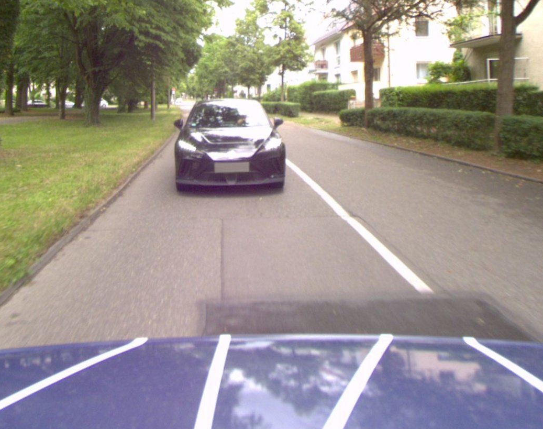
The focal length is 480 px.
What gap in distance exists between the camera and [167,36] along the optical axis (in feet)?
60.1

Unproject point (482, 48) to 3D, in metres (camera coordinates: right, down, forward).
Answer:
(9.75, -7.66, 21.92)

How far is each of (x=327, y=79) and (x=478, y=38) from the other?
77.7ft

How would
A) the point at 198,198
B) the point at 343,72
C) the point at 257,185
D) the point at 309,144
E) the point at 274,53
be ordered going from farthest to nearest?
the point at 343,72
the point at 274,53
the point at 309,144
the point at 257,185
the point at 198,198

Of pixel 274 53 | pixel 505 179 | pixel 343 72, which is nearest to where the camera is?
pixel 505 179

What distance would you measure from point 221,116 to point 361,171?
11.1 feet

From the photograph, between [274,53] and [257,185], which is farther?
[274,53]

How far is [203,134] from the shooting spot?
26.5ft

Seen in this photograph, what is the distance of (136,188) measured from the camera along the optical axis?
8.90m

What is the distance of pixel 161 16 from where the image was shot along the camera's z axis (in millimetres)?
18483

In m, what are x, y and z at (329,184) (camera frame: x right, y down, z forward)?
(1.03, -0.57, 9.03)

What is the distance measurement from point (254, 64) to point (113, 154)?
32.6 m

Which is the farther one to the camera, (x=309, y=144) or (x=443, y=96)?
(x=443, y=96)

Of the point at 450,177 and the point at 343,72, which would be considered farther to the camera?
the point at 343,72

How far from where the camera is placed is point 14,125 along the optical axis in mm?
24408

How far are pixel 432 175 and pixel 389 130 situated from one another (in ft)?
23.3

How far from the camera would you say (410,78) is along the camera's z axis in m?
30.6

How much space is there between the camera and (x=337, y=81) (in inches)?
1530

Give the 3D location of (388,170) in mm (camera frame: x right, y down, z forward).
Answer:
(2520, -1002, 10787)

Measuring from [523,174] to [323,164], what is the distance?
4026 millimetres

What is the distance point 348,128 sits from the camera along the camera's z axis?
20.2m

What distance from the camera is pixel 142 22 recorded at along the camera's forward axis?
17.6 metres

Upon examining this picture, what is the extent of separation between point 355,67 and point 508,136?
28.2m
